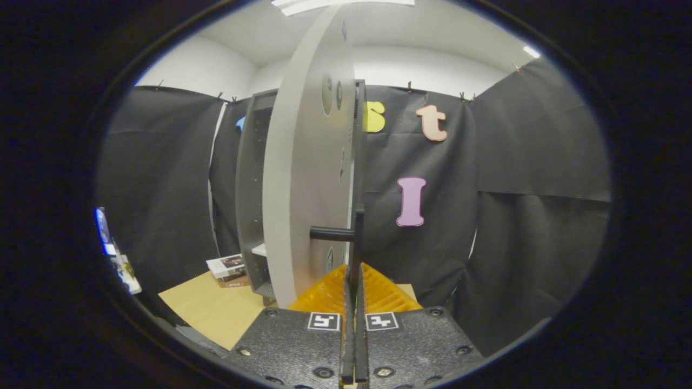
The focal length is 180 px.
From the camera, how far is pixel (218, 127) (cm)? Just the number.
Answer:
97.7
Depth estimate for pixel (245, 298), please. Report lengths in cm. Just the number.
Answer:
59.0
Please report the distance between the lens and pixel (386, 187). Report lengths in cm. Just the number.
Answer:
101.9
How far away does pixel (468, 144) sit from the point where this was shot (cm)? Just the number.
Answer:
91.3
